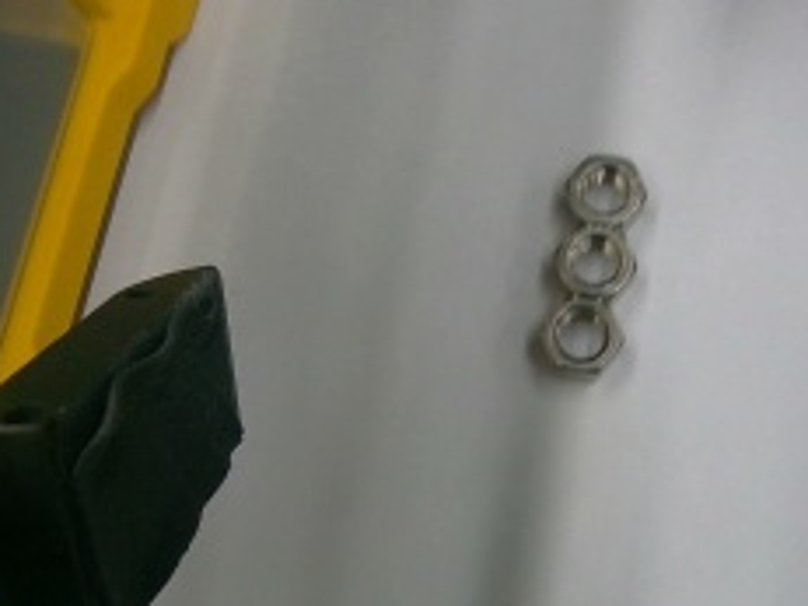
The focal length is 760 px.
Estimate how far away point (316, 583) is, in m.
0.21
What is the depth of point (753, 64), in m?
0.23
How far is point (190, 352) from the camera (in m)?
0.09
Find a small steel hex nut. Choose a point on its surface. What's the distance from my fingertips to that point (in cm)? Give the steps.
Where the fingertips would meet: at (519, 307), depth ≈ 10.8 cm
Small steel hex nut: at (606, 176), depth ≈ 22.1 cm
Ahead = object depth - fingertip depth = 22.1 - 10.8 = 11.3 cm
Right of the fingertips ≈ 3.0 cm
Down from the fingertips ≈ -4.3 cm
Straight-line distance = √(ahead² + right² + down²) = √(11.3² + 3.0² + (-4.3)²) = 12.5 cm
